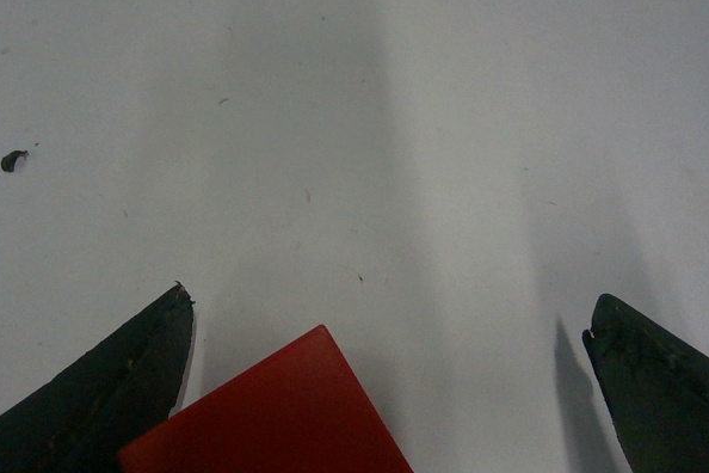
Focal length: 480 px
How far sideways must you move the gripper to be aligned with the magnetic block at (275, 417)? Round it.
Left 2cm.
